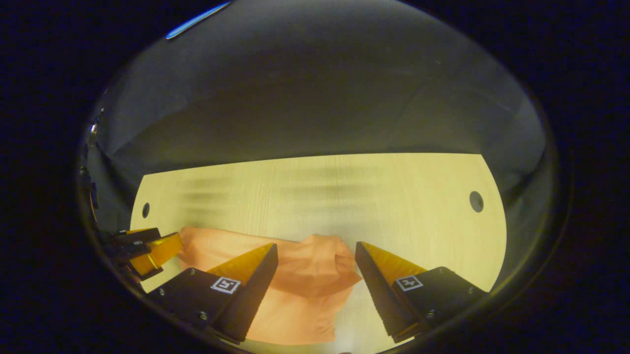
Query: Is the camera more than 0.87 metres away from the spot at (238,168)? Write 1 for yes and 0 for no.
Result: 0
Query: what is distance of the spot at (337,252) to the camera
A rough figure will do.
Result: about 0.27 metres
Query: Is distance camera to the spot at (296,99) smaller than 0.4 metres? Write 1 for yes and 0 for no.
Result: 1
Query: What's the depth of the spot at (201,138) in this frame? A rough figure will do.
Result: about 0.29 metres
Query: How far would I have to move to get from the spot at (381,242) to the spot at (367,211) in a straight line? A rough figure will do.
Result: about 0.08 metres
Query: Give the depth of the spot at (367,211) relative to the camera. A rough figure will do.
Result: about 0.32 metres
